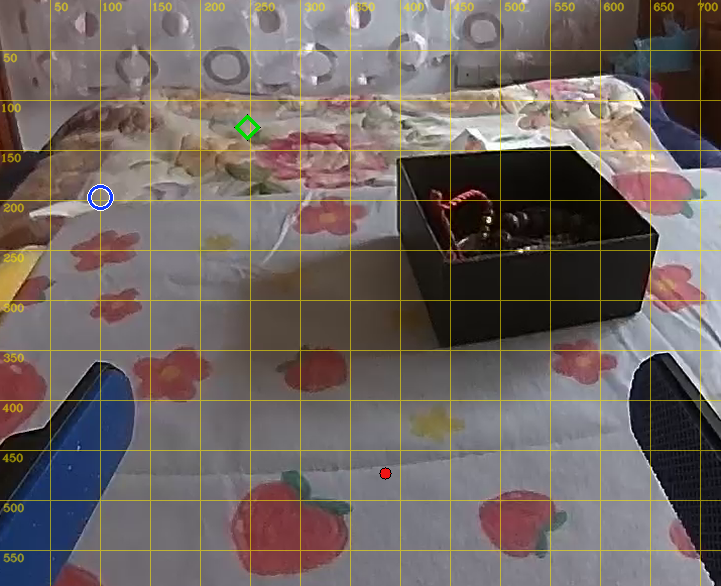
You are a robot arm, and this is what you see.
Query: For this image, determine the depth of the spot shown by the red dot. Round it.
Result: 1 ft
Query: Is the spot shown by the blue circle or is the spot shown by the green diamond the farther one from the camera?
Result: The spot shown by the green diamond
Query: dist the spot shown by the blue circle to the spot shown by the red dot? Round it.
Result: 3 ft
